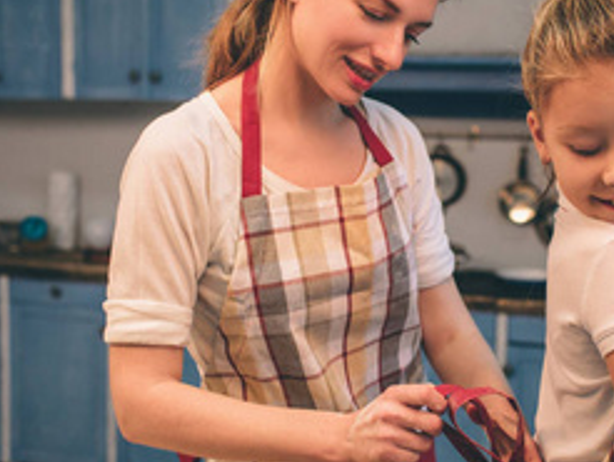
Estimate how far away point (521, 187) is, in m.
3.973
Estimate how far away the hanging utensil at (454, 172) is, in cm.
402.3
